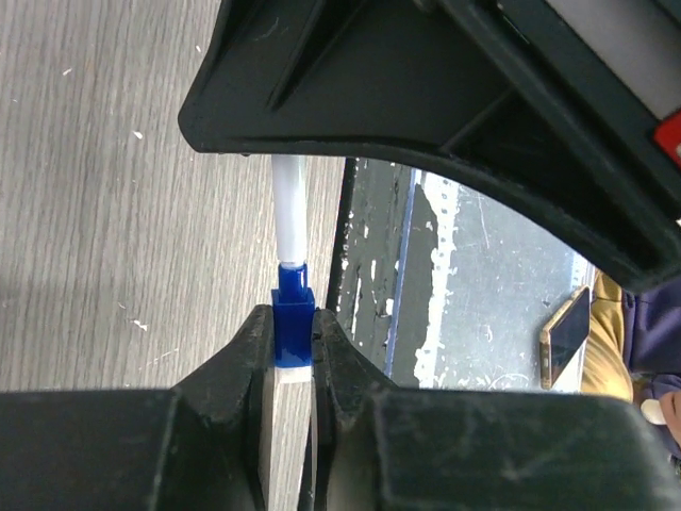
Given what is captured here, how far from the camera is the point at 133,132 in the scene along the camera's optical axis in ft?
0.58

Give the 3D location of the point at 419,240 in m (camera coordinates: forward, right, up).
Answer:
(0.342, 0.057, 0.011)

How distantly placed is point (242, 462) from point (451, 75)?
7.5 centimetres

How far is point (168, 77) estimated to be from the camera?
0.19 m

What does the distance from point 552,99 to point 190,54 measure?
6.69 inches

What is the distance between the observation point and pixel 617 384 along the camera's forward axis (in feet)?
2.60

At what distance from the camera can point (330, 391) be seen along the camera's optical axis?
3.10 inches

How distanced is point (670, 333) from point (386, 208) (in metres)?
0.95

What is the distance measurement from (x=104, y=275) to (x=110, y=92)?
2.80 inches

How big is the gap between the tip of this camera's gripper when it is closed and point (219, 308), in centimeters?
8.0

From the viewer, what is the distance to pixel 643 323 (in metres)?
1.02

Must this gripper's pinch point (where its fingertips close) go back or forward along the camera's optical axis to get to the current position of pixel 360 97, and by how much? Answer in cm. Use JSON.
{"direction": "back", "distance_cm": 4.9}

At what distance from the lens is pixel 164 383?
19.7 cm

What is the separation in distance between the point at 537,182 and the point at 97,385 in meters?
0.17

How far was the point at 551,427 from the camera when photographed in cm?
3.4

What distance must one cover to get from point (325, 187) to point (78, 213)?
0.451 ft

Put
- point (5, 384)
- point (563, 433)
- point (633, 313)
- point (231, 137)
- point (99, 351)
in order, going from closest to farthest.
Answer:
point (563, 433) → point (231, 137) → point (5, 384) → point (99, 351) → point (633, 313)

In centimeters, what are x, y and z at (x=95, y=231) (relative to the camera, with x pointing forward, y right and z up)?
(16.9, -9.5, 0.9)

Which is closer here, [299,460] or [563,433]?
[563,433]

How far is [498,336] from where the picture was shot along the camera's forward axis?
0.47 m

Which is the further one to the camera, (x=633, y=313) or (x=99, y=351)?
(x=633, y=313)

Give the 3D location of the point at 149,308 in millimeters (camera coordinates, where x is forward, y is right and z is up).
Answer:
(189, -82, -22)

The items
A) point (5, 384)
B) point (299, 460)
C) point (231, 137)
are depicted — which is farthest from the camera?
point (299, 460)

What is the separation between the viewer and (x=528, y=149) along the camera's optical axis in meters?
0.08

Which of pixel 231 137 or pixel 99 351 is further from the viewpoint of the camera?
pixel 99 351

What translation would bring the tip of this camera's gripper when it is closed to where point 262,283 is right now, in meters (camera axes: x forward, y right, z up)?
(0.087, -0.024, 0.004)

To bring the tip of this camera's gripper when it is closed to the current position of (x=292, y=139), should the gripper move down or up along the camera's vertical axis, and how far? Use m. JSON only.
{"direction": "up", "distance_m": 0.046}
